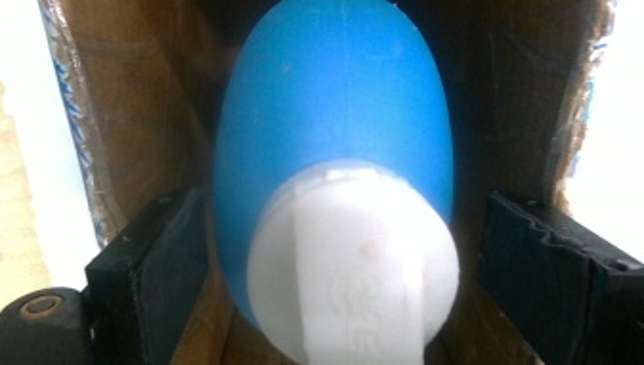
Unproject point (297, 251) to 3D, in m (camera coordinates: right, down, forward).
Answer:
(-0.004, 0.010, 0.060)

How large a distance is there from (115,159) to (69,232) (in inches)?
8.39

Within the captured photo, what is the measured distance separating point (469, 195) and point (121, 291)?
3.65 inches

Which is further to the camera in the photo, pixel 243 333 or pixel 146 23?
pixel 243 333

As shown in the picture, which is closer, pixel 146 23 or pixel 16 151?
pixel 146 23

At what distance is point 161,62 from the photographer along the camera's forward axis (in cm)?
12.1

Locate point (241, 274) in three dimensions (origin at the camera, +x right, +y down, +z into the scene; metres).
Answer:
(-0.015, 0.017, 0.075)

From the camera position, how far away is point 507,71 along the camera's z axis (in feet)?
0.354

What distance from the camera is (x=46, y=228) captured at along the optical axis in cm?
26.0

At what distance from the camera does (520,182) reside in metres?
0.089

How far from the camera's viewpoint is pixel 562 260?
0.231ft

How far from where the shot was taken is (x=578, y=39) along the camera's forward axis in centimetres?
8.2

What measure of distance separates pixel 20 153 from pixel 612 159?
1.235 ft

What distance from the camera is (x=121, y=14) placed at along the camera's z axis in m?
0.097

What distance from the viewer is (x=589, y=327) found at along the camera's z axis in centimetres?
6.7

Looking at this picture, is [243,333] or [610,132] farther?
[610,132]

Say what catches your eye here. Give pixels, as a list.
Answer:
- white cap [354, 279]
- blue bottle [335, 107]

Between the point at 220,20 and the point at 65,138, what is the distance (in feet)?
0.411
